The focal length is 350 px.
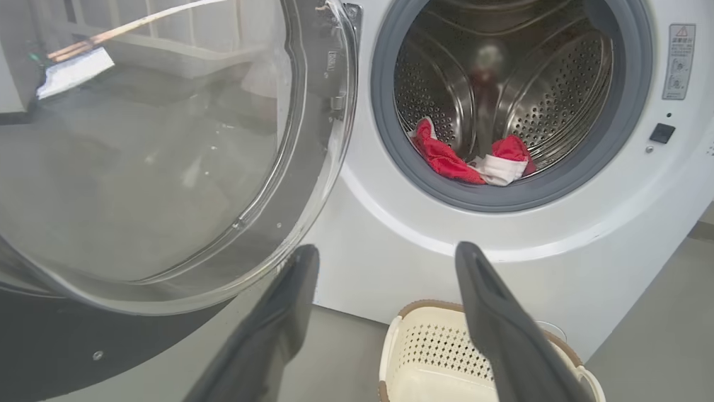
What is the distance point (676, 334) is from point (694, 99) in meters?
0.67

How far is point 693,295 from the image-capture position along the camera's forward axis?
0.84 meters

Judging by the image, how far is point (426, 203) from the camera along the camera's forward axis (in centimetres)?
52.5

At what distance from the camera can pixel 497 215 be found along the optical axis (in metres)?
0.51

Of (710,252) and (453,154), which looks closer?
(453,154)

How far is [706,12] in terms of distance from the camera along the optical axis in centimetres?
30.9

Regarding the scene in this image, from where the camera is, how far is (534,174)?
0.49 m

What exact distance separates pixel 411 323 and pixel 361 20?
45.8 cm

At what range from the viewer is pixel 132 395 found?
543 mm

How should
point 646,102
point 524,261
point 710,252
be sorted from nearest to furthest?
point 646,102 < point 524,261 < point 710,252

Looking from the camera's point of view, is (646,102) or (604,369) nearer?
(646,102)

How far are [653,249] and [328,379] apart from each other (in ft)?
1.76

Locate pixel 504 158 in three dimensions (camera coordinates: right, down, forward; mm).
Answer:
(233, -65, 525)

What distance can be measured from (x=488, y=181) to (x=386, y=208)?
0.17 meters

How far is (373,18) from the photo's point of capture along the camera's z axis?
0.41m

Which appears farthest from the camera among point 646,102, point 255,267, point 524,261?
point 524,261

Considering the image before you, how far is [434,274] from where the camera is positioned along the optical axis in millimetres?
568

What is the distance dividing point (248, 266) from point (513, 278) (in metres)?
0.42

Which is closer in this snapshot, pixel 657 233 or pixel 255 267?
pixel 255 267

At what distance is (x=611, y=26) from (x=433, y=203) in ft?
1.01

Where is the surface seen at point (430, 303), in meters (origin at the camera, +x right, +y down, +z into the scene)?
(0.122, 0.171, 0.566)

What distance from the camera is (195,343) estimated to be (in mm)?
620

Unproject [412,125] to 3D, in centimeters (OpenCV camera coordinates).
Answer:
(9.3, -12.3, 56.3)
